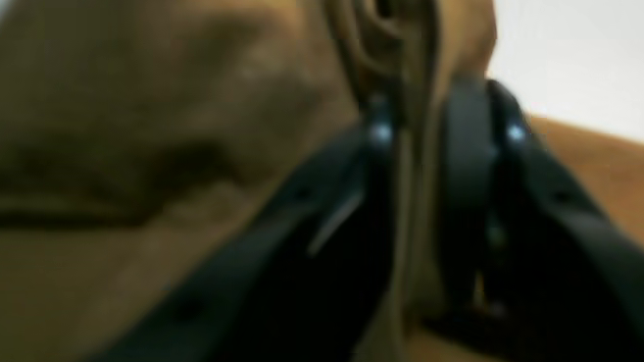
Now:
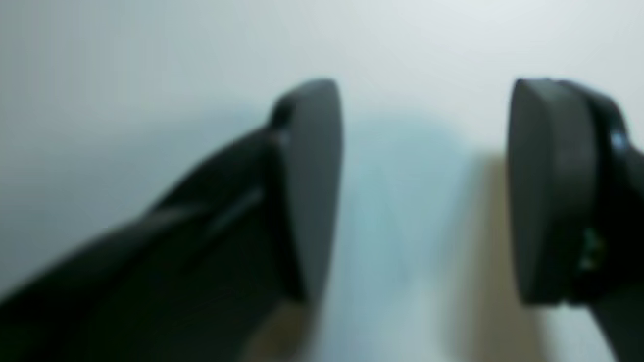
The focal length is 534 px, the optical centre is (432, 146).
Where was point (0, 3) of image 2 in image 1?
out of view
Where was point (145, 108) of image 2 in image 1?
out of view
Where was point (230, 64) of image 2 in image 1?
out of view
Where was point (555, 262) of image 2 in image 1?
on the gripper
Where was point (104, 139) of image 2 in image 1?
out of view
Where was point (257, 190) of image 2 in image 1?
on the gripper
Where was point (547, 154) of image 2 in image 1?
on the gripper
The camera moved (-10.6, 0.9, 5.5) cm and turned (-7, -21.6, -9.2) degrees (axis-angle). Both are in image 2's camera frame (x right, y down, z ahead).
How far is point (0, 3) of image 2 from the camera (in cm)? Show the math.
Same point in image 1: out of view, so can't triangulate
Depth: about 14.0 cm
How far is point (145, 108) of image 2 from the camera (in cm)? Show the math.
Same point in image 1: out of view, so can't triangulate
Depth: about 13.6 cm
